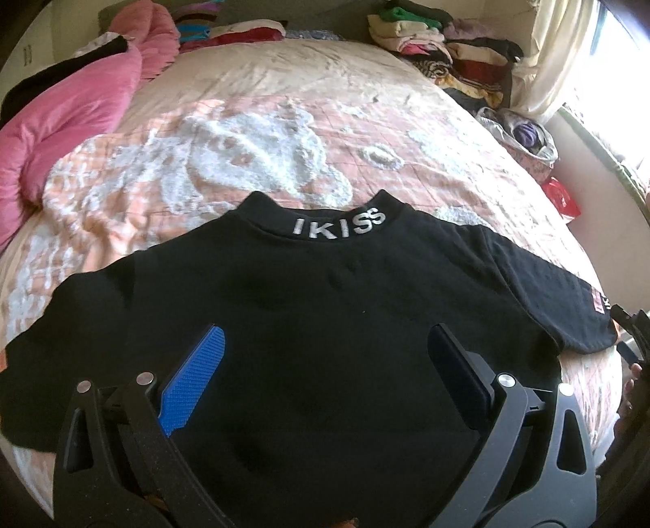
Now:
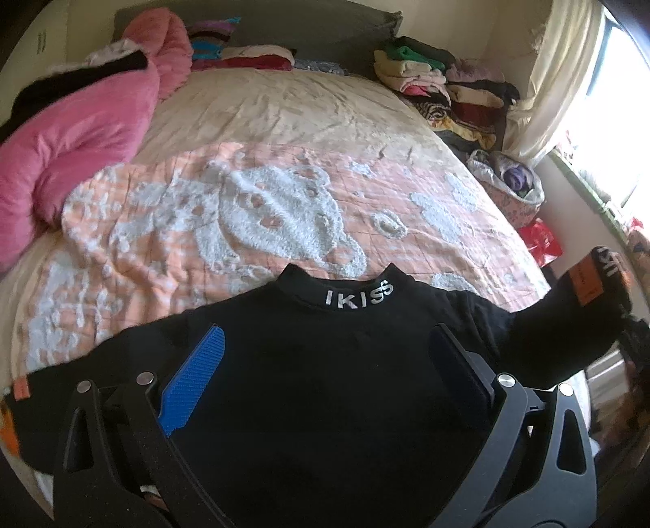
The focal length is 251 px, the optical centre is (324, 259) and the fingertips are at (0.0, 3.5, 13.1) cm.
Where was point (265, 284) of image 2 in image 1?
[222, 215]
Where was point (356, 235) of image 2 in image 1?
[341, 166]
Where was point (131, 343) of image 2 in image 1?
[74, 289]
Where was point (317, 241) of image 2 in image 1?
[293, 173]
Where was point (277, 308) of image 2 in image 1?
[232, 240]
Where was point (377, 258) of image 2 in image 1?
[367, 188]
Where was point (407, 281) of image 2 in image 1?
[403, 209]
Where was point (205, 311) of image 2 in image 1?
[154, 250]
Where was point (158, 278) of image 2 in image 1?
[116, 225]
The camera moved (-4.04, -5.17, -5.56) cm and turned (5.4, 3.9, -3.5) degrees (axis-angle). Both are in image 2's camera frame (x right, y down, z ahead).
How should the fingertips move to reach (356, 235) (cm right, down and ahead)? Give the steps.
Same point in image 1: (341, 166)
Lens distortion: too large to triangulate
Depth by eye ≈ 36.5 cm
Right of the camera = (x - centre x) · depth / focal length = (356 - 324) · 36.5 / 251 = 4.7 cm
Down from the camera = (y - centre y) · depth / focal length = (235 - 259) · 36.5 / 251 = -3.5 cm
Offset = (right, down, depth) - fingertips = (4.7, -3.5, 36.5) - (0.0, 3.5, 13.1) = (4.7, -7.0, 23.4) cm
Between the fingers? no
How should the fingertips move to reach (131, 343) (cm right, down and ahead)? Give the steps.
Same point in image 1: (74, 289)
Lens distortion: too large to triangulate
Depth by eye ≈ 16.3 cm
Right of the camera ≈ -17.1 cm
Down from the camera ≈ 7.5 cm
Offset = (right, down, depth) - fingertips = (-17.1, 7.5, 16.3) - (0.0, 3.5, 13.1) = (-17.1, 4.0, 3.2) cm
Between the fingers? no
